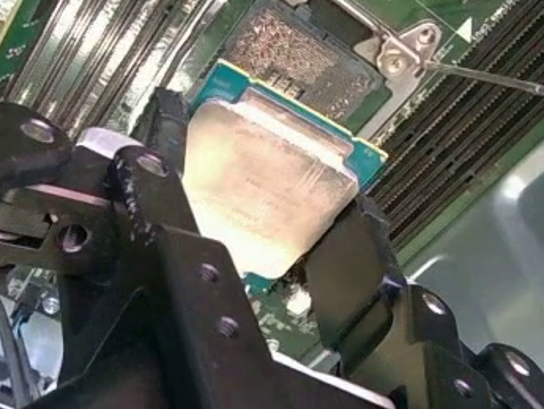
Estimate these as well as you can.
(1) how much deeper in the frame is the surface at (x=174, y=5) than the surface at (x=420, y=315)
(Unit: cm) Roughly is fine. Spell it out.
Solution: Eight centimetres
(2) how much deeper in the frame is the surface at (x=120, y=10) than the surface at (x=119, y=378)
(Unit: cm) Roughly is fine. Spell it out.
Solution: Thirteen centimetres
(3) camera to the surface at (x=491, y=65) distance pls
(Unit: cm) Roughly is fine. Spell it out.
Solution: Twenty-two centimetres
